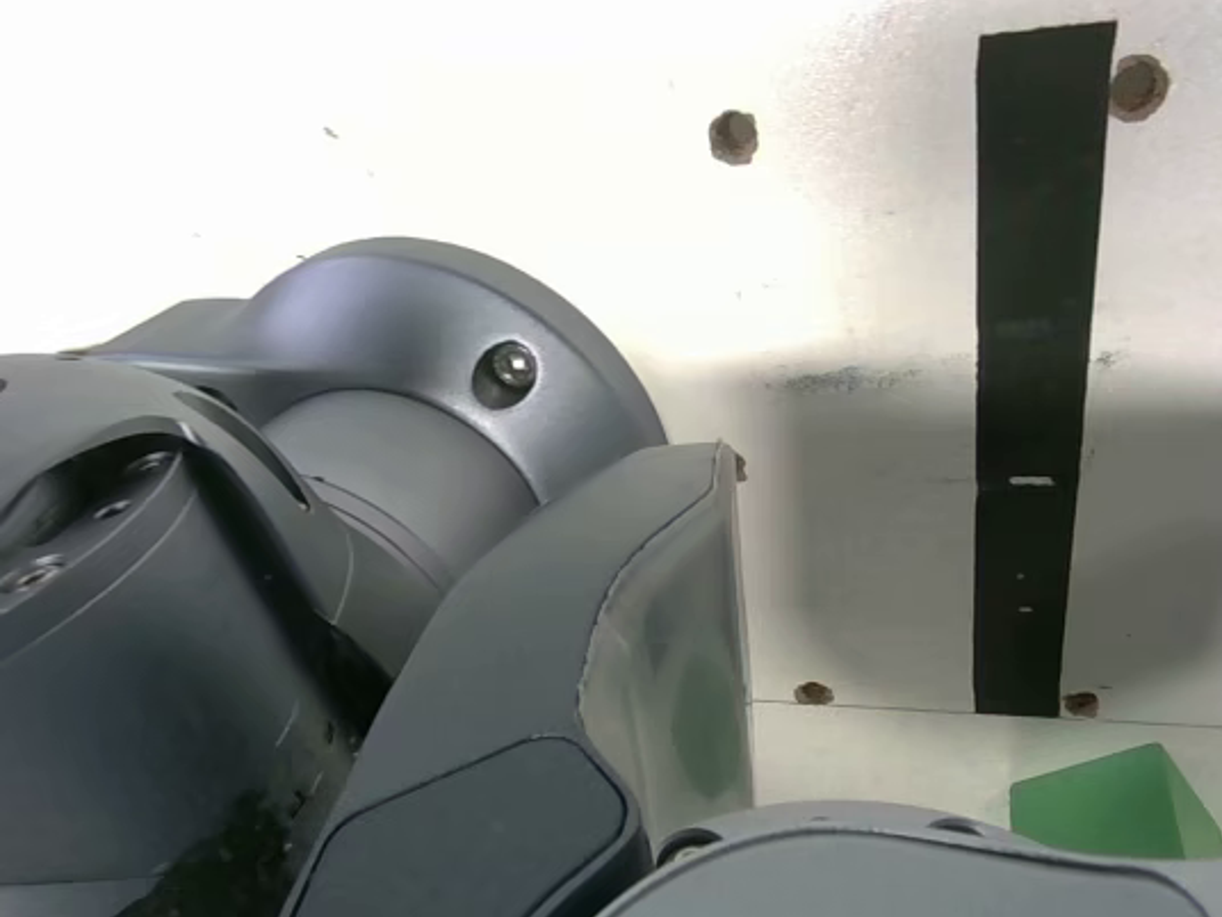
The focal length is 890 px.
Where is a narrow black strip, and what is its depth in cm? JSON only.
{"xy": [1040, 78], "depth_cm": 13.8}
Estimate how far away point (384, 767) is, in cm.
7.5
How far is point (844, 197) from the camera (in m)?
0.15
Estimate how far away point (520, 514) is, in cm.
17.8
